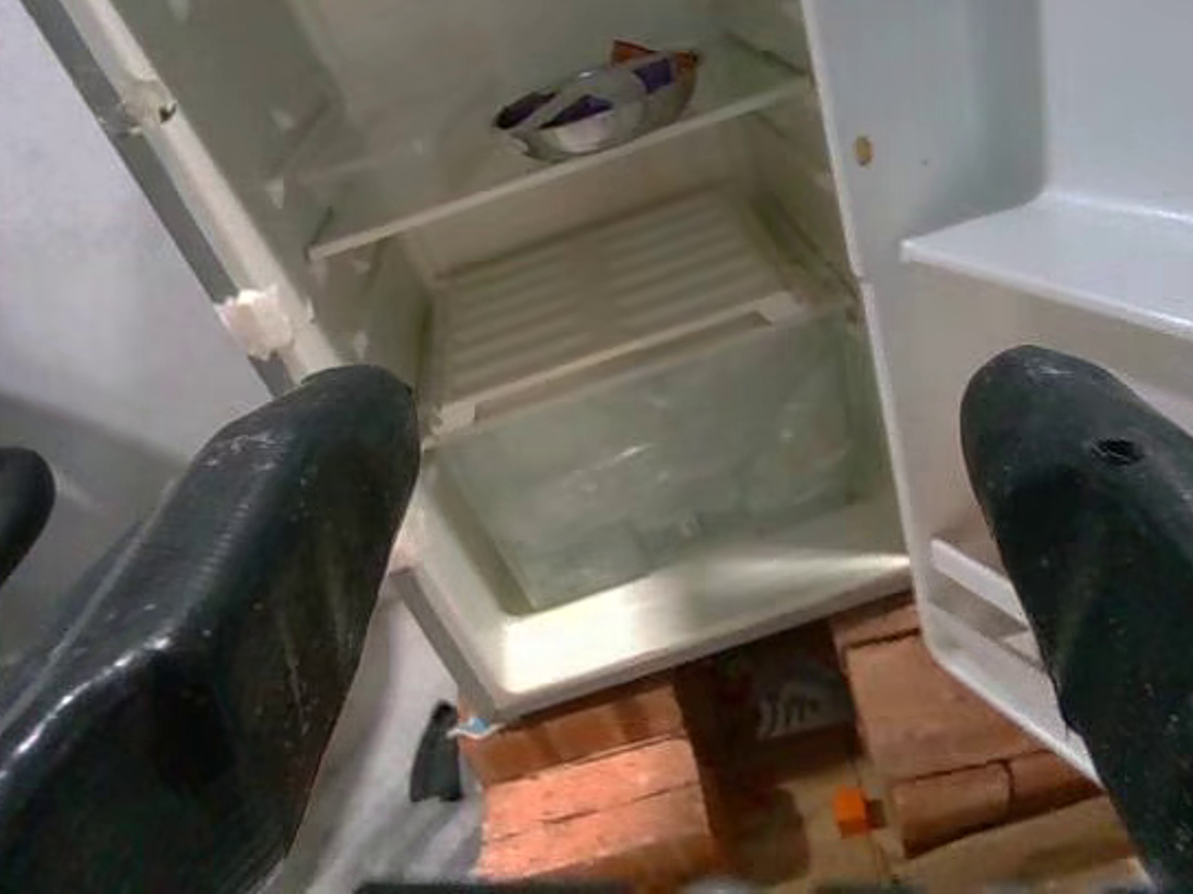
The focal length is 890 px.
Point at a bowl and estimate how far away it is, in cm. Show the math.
Pixel: (592, 97)
Edge pixels: (511, 137), (695, 76)
Span in pixels = sqrt((695 - 511)**2 + (137 - 76)**2) = 194 px
True span ~ 13.5 cm
Depth = focal length * true span / span in pixels = 890 * 13.5 / 194 = 61.9 cm
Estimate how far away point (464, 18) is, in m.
0.83
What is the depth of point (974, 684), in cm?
59.7
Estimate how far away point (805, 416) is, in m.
0.77
